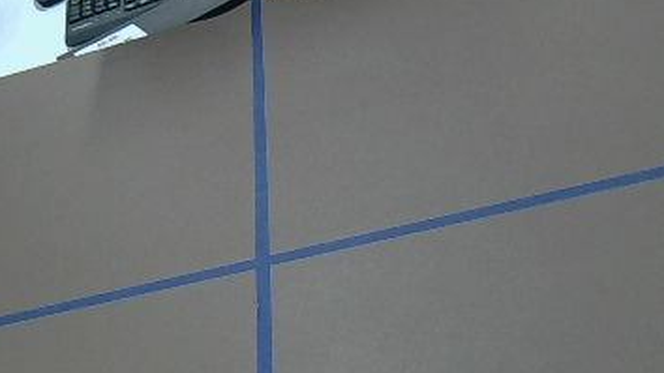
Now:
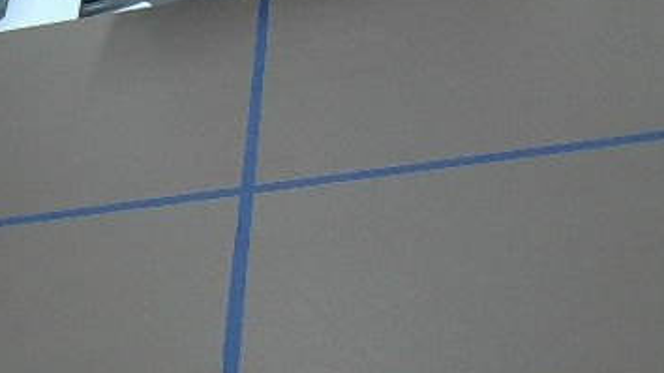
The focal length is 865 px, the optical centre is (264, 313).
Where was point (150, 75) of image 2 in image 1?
[148, 124]
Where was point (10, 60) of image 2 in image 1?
[1, 116]
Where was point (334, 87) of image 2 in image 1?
[341, 125]
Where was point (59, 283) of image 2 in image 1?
out of view
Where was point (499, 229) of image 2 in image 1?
[532, 295]
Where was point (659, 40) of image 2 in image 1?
out of view
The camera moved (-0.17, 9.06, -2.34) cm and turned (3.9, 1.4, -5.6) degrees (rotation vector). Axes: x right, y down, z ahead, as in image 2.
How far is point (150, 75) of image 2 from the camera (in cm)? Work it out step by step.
Match in image 1: (148, 124)
Lens distortion: small
Without the rotation = (148, 124) rotated by (-3.9, -1.4, 5.6) degrees = (144, 173)
Disparity in y = 173 - 75 = 98 px
Pixels from centre = 173 - 313 = -140 px
Depth = (focal length * move down - pixels from centre * move ahead) / disparity = (865 * 9.06 - (-140) * (-2.34)) / 98 = (7836.9 - 327.6) / 98 = 7509.3 / 98 = 76.6 cm
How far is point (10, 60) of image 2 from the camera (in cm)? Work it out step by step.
Match in image 1: (1, 116)
Lens distortion: small
Without the rotation = (1, 116) rotated by (-3.9, -1.4, 5.6) degrees = (-1, 150)
Disparity in y = 150 - 60 = 90 px
Pixels from centre = 150 - 313 = -163 px
Depth = (focal length * move down - pixels from centre * move ahead) / disparity = (865 * 9.06 - (-163) * (-2.34)) / 90 = (7836.9 - 381.42) / 90 = 7455.48 / 90 = 82.8 cm
